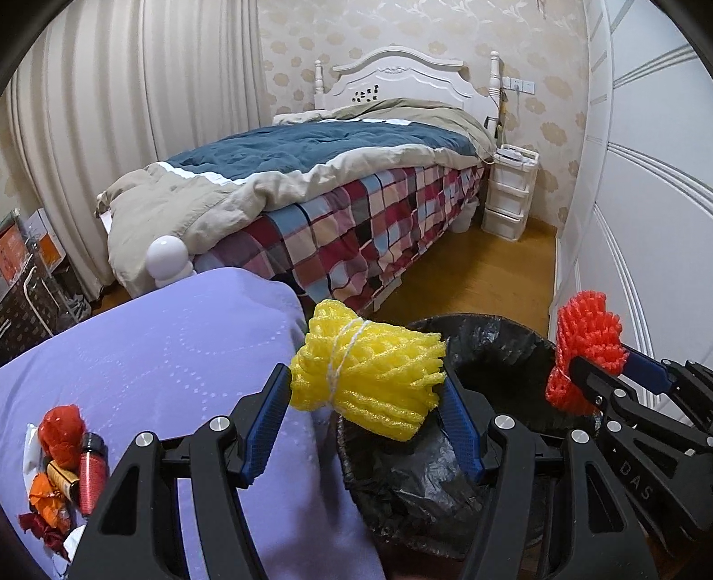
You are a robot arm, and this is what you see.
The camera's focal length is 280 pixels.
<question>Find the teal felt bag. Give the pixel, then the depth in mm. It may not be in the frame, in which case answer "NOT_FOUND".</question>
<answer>NOT_FOUND</answer>
<question>The plaid cover at pixel (357, 221) or the spot at (307, 132): which one is farther away from the camera? It may not be in the frame, in which case answer "NOT_FOUND".</question>
<answer>spot at (307, 132)</answer>
<question>What's the camera's distance to the spot at (481, 271) in mm? Leave out the unit.</question>
<answer>1309</answer>
<question>How long would a straight line from the spot at (560, 267) to the spot at (223, 106) be in mm? Leave out the unit.</question>
<answer>2527</answer>
<question>how far away is the black bag at pixel (493, 348) from the camera in this shot
I need it in mm. Leave out the unit. It may not be in the frame, in which case answer "NOT_FOUND".</question>
<answer>297</answer>
